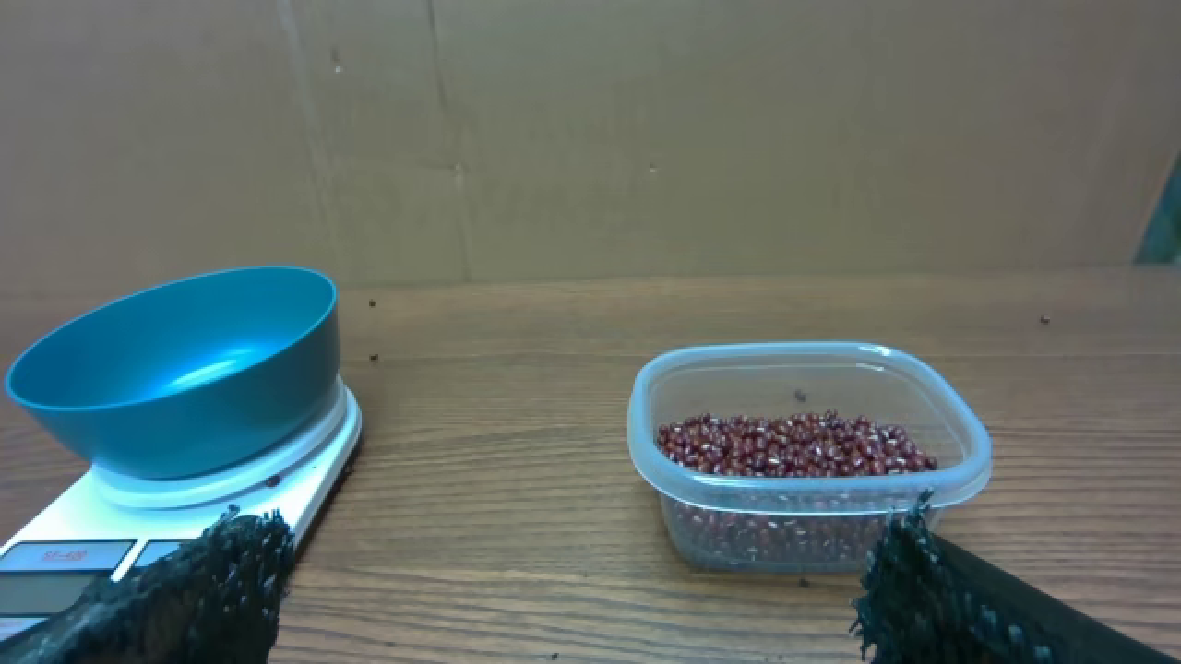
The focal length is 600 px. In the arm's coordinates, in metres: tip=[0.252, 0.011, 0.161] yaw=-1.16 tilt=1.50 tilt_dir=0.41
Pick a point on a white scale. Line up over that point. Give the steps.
White scale: pixel (120, 519)
Going straight down, the gripper lands: below the image
Gap right in the image ~ -0.263 m
Gap up in the image ~ 0.167 m
Image right, in the arm's axes = (cos(yaw), sin(yaw)) = (cos(-1.16), sin(-1.16)) = (0.399, -0.917)
Image up, in the arm's axes = (-sin(yaw), cos(yaw)) = (0.917, 0.399)
Move = gap right * image right + gap up * image up = -0.263 * (0.399, -0.917) + 0.167 * (0.917, 0.399) = (0.048, 0.308) m
Goal = tip + move = (0.252, 0.011) + (0.048, 0.308) = (0.300, 0.319) m
Distance to move = sqrt(0.048**2 + 0.308**2) = 0.312 m
Lined up already (within 0.02 m)? 0.312 >= 0.02, so no
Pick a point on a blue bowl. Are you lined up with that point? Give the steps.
Blue bowl: pixel (167, 397)
Going straight down, the gripper lands: below the image
Gap right in the image ~ -0.202 m
Gap up in the image ~ 0.162 m
Image right, in the arm's axes = (cos(yaw), sin(yaw)) = (cos(-1.16), sin(-1.16)) = (0.399, -0.917)
Image up, in the arm's axes = (-sin(yaw), cos(yaw)) = (0.917, 0.399)
Move = gap right * image right + gap up * image up = -0.202 * (0.399, -0.917) + 0.162 * (0.917, 0.399) = (0.068, 0.250) m
Goal = tip + move = (0.252, 0.011) + (0.068, 0.250) = (0.320, 0.261) m
Distance to move = sqrt(0.068**2 + 0.250**2) = 0.259 m
Lined up (within 0.02 m)? 0.259 >= 0.02, so no
